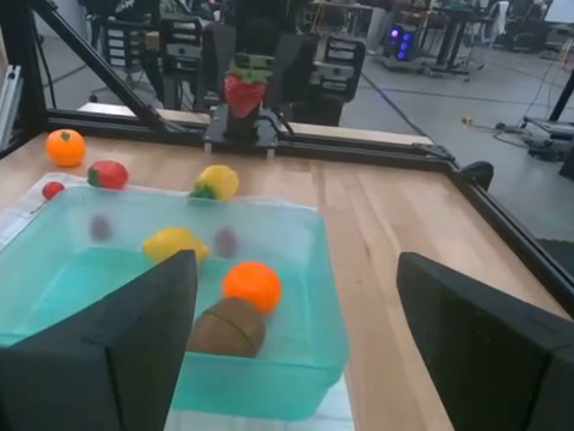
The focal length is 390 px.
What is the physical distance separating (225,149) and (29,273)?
1.331 ft

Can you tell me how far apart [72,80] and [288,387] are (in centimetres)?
415.9

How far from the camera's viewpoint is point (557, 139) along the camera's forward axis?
3.680 meters

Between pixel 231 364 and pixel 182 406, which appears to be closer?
pixel 231 364

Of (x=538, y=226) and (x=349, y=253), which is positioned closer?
(x=349, y=253)

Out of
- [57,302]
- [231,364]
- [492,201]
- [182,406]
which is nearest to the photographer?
[231,364]

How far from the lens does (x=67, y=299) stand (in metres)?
0.326

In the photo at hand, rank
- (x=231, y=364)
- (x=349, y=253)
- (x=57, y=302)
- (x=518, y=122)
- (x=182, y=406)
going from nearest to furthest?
(x=231, y=364), (x=182, y=406), (x=57, y=302), (x=349, y=253), (x=518, y=122)

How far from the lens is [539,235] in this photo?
2359 mm

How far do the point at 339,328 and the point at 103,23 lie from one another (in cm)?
203.4

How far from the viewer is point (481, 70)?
5.302 metres

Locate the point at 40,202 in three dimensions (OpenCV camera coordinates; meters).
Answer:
(-0.297, -0.015, 0.441)

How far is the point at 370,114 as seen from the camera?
12.697ft

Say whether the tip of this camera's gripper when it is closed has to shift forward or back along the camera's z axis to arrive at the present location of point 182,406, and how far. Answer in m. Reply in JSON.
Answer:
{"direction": "forward", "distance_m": 0.144}

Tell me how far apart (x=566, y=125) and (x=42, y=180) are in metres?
4.485

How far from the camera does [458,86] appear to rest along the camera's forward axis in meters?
5.073

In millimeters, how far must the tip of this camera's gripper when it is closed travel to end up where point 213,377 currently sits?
155

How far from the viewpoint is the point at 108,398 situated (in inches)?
2.36

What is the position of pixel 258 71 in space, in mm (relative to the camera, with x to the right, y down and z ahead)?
(-23, -116, 308)

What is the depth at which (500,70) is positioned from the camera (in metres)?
5.184

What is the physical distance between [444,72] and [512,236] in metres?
5.603

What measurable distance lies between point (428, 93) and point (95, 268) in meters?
5.275

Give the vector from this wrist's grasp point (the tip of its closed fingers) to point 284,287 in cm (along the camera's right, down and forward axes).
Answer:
(-0.6, 5.3, 27.4)

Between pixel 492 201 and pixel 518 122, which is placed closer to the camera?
pixel 492 201

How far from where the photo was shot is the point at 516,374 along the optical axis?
6.5 cm

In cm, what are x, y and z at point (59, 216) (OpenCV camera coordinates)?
(-21.5, 0.1, 34.8)

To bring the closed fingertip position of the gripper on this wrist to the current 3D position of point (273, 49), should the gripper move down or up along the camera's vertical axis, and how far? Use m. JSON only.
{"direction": "up", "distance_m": 0.165}
